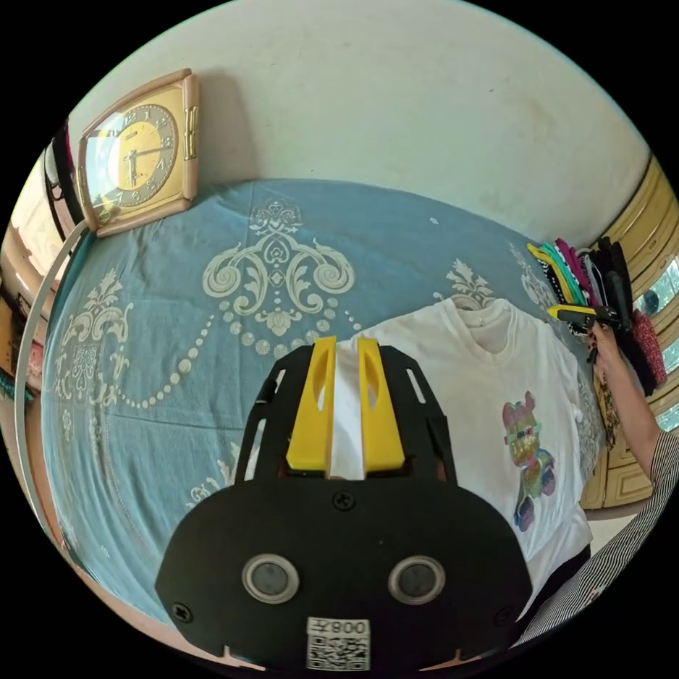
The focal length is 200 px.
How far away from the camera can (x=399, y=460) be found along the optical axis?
0.06 m

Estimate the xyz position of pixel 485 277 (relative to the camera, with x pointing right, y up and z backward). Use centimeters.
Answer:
(37.8, 16.5, -43.5)

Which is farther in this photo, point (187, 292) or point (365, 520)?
point (187, 292)

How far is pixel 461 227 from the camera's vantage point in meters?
0.51

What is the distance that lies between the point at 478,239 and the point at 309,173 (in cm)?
54.6

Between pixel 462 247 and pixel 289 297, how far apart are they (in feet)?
1.55

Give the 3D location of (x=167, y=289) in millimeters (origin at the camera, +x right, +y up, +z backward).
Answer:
(-312, 94, -285)

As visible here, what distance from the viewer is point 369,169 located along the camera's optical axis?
1.531 feet

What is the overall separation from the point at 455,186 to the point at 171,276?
33.47 inches

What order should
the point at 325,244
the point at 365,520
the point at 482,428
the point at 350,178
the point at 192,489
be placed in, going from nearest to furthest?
the point at 365,520
the point at 192,489
the point at 482,428
the point at 325,244
the point at 350,178

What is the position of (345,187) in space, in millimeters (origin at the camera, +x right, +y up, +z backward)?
(14, 417, -471)

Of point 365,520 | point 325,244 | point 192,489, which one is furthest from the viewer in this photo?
point 325,244

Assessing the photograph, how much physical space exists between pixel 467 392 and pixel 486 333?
144 millimetres

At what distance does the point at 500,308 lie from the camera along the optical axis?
38.9 centimetres

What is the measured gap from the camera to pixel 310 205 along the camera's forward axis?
416 millimetres

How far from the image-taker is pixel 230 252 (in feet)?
1.09

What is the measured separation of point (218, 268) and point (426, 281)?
39.4 centimetres

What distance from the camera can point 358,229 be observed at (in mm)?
404

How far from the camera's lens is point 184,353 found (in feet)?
0.83

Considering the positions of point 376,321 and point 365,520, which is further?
point 376,321

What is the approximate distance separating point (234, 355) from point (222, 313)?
73 mm

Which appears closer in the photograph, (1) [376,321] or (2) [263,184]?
(1) [376,321]

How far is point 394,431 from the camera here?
6.9cm
